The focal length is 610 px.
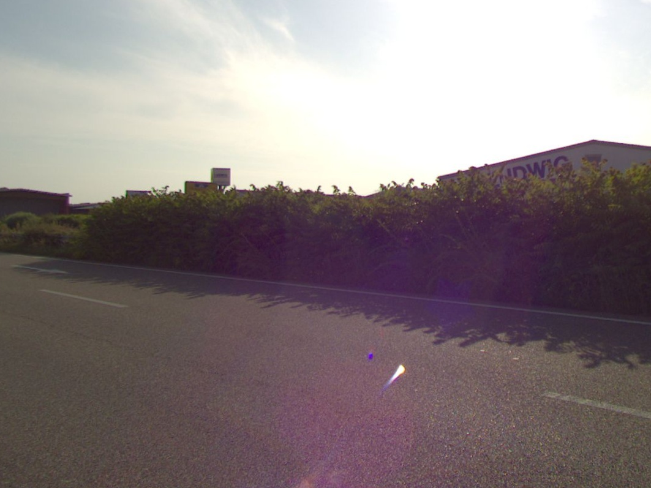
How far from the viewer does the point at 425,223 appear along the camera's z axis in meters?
11.8

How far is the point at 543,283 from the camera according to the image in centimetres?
997

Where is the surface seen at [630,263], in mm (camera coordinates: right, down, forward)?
(4572, 301, 8709)

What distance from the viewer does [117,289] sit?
45.1 ft

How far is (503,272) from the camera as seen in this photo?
11.2 m

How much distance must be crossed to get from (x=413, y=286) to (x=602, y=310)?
3859mm

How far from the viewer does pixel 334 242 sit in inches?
556

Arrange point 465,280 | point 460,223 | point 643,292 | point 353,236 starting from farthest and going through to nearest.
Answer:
point 353,236 > point 460,223 > point 465,280 > point 643,292

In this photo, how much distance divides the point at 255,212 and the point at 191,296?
4.85 metres

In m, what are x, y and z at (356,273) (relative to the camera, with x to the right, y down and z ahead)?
(0.72, 0.64, 13.80)

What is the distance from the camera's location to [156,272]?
58.6 feet

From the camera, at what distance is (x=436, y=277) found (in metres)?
10.8

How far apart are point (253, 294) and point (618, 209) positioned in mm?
6784

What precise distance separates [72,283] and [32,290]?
4.99ft

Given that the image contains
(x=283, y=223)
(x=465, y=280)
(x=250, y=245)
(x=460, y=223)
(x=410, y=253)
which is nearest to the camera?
(x=465, y=280)

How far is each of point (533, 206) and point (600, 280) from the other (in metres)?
1.62

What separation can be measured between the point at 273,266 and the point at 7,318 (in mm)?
6079

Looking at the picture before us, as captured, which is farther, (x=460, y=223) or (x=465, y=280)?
(x=460, y=223)

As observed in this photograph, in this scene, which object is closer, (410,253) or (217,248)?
(410,253)

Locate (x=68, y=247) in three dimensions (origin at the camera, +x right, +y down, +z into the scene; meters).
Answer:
(-10.72, 0.06, 27.57)

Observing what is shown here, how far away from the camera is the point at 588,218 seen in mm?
9210

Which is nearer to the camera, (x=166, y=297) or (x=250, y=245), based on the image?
(x=166, y=297)

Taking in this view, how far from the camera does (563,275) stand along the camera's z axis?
9324mm
